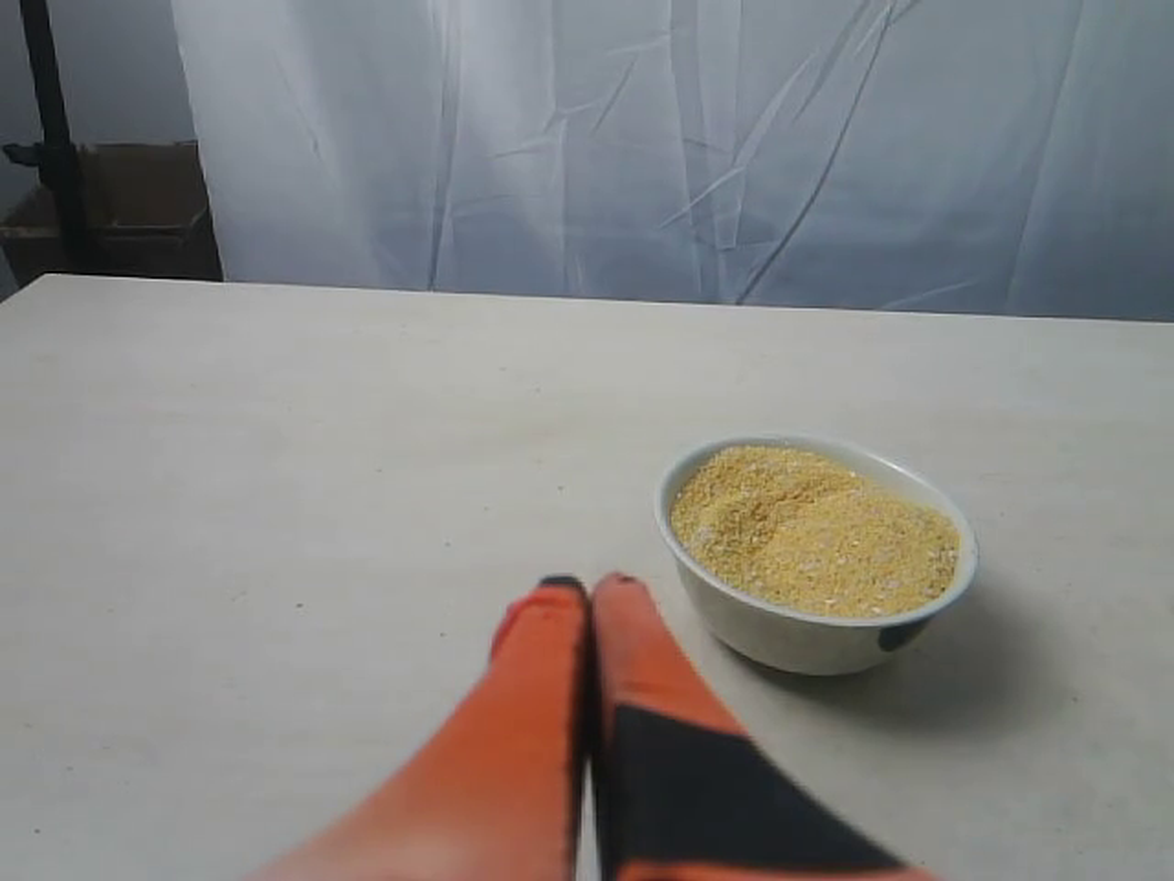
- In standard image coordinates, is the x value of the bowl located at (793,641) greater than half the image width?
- Yes.
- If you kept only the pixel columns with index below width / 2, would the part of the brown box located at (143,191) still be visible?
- Yes.
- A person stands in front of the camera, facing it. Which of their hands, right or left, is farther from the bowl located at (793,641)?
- Right.
